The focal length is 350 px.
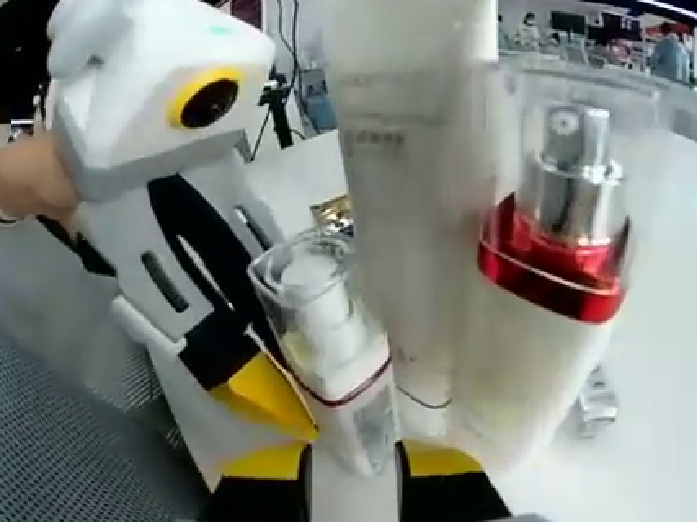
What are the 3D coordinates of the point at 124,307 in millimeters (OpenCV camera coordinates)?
(-76, 14, 99)

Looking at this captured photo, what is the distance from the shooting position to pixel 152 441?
0.182m

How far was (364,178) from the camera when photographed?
4.03 inches

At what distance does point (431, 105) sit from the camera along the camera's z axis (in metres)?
0.074

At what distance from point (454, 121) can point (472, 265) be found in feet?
0.120

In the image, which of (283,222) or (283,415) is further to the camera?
(283,222)

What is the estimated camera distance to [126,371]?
236 mm

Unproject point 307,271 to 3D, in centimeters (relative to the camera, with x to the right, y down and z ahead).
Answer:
(-1.1, 0.3, 9.3)

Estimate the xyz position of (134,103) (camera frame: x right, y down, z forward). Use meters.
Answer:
(-0.061, -0.046, 0.077)

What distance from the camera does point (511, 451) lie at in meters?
0.098

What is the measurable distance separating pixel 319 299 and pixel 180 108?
0.072 meters

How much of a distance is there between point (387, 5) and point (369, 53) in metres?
0.015

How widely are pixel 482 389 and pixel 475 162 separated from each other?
0.067 metres

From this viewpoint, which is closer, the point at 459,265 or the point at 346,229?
the point at 459,265

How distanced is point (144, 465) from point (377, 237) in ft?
0.679

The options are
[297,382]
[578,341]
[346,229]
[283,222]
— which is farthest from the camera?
[283,222]

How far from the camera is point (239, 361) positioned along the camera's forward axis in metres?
0.116

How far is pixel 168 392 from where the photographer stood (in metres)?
0.206

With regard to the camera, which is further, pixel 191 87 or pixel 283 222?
pixel 283 222

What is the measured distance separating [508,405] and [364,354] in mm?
46

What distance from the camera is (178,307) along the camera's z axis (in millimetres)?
113

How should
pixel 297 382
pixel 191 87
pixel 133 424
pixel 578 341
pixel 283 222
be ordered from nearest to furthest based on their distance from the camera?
pixel 578 341
pixel 191 87
pixel 297 382
pixel 133 424
pixel 283 222

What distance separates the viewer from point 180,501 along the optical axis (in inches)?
5.80
